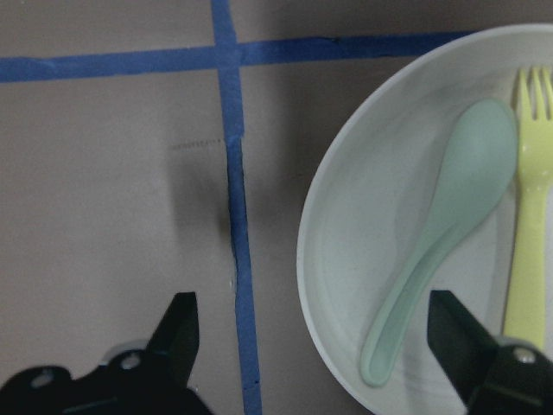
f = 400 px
If I flick the fork at (524, 310) sideways toward whichever left-or-right border of the image is farthest, does it go right or left?
Answer: Left
Which side edge, right or left, would the plate at (369, 196) leave the frame through if it took the shortest horizontal path out?
Answer: Right
For someone facing the lens head-on, which arm, left or right, would have to reach across their body to touch the fork at (524, 310)?
Answer: Right
Sliding a ruler held flat across the picture from its bottom edge upward, which of the grey-green spoon at (479, 163) or the fork at (524, 310) does the ruler reach first?
Answer: The fork
